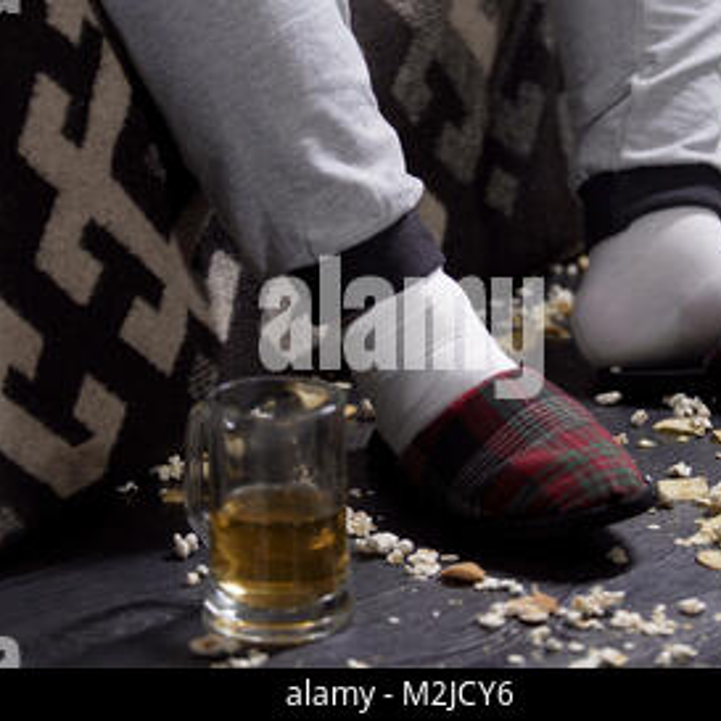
(1) I'd like the distance from the camera to the glass beer mug at (x=270, y=508).
Solution: ~1.35 metres.
(2) how far between the mug handle at (x=199, y=471) and the point at (x=133, y=373)
Solution: ~0.16 metres.
(3) what is distance of the point at (x=307, y=474) to the camera
Solution: ~1.36 metres.
(4) Along the viewing direction, how far away is the mug handle at (x=199, y=471)?
Solution: ~1.40 metres.
